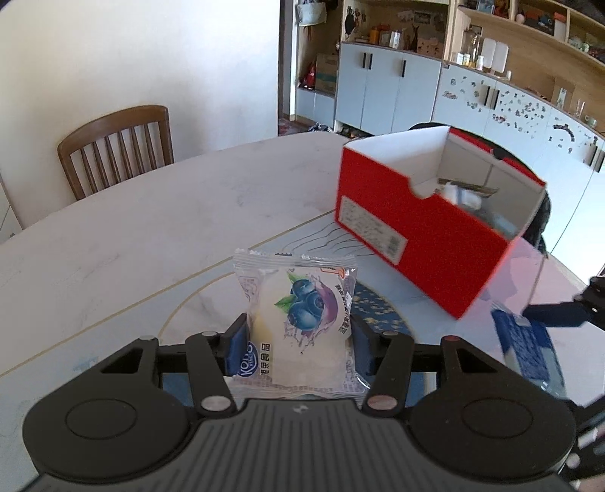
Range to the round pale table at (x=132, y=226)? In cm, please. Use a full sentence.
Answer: Seen from the camera, the round pale table at (x=132, y=226) lies at a depth of 35 cm.
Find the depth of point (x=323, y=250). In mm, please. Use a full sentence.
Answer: The range from the camera to point (x=323, y=250) is 335 mm.
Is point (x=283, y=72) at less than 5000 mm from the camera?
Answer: Yes
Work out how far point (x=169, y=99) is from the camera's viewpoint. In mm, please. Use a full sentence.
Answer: Point (x=169, y=99) sits 934 mm from the camera.
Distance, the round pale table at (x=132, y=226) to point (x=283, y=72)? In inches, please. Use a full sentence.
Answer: From the round pale table at (x=132, y=226) to point (x=283, y=72) it is 125 in.
